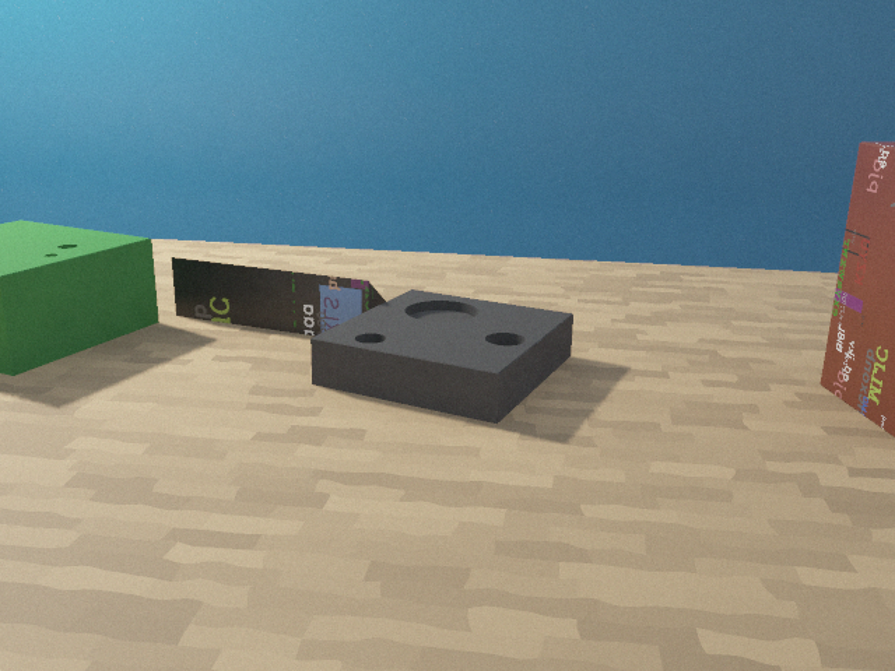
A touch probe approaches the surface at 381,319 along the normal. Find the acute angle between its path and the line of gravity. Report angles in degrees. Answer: 0 degrees.
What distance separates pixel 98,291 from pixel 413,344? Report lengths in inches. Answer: 7 inches.
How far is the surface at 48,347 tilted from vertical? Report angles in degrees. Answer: 0 degrees.
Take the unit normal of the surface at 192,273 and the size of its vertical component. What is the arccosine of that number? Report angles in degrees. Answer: 90 degrees.
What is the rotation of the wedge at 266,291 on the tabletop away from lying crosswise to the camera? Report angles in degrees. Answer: 21 degrees.
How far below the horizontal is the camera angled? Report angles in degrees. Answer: 18 degrees.
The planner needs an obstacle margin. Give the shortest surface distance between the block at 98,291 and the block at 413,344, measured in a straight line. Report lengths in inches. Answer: 5 inches.
